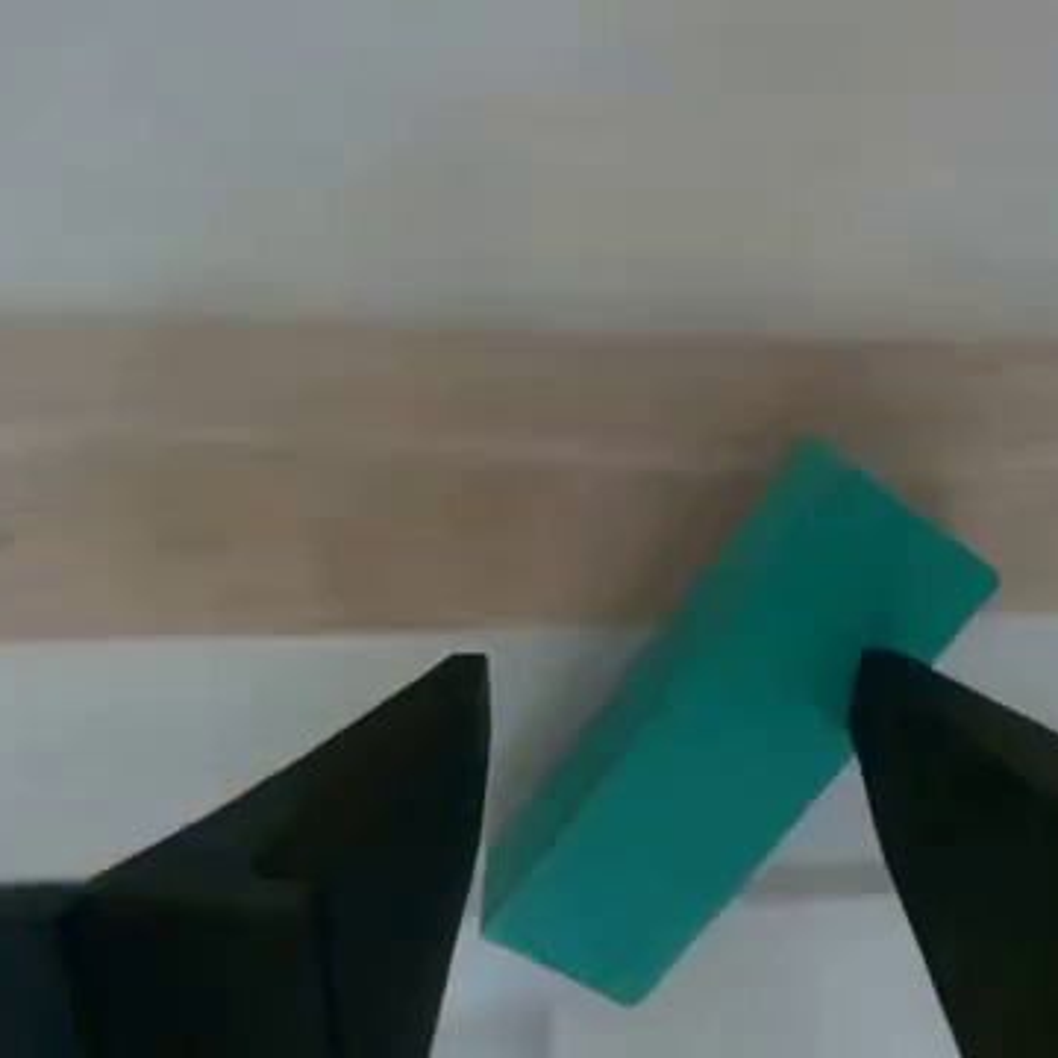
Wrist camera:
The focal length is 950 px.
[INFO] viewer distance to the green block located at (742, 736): 4.3 in
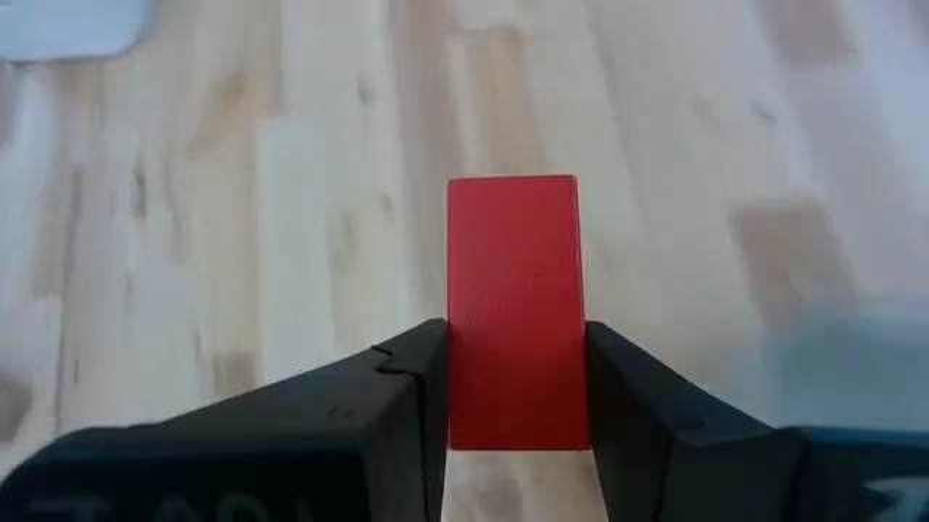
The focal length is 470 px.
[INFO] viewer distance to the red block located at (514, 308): 4.1 in
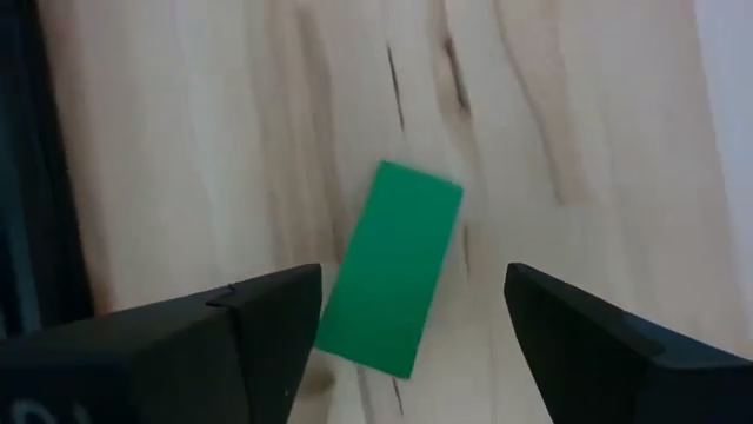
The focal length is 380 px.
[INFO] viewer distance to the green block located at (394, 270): 4.5 in
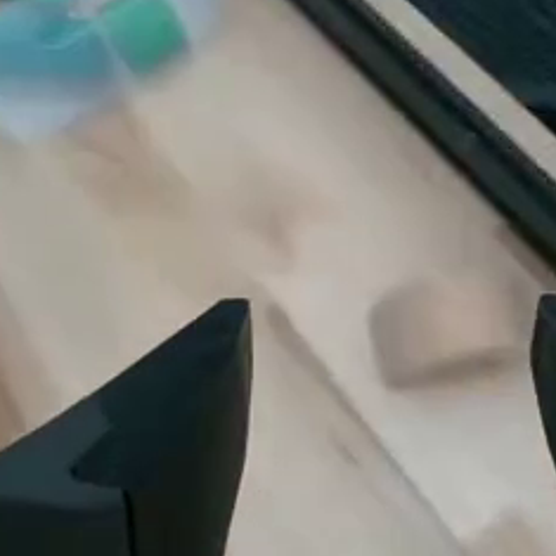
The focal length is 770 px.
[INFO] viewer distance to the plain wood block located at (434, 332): 11.5 in
